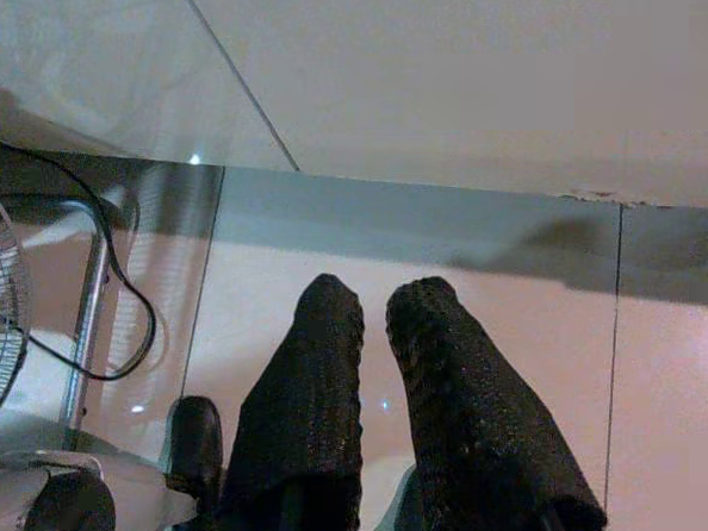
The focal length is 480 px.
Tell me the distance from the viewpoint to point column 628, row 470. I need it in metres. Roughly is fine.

0.57 m

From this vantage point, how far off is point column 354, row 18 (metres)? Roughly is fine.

0.30 m

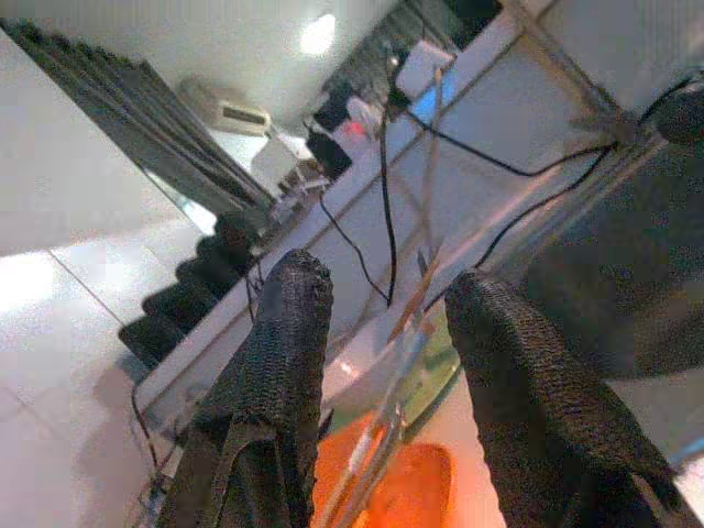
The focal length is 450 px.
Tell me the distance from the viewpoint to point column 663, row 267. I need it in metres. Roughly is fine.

0.51 m

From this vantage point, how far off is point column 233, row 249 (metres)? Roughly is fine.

0.76 m

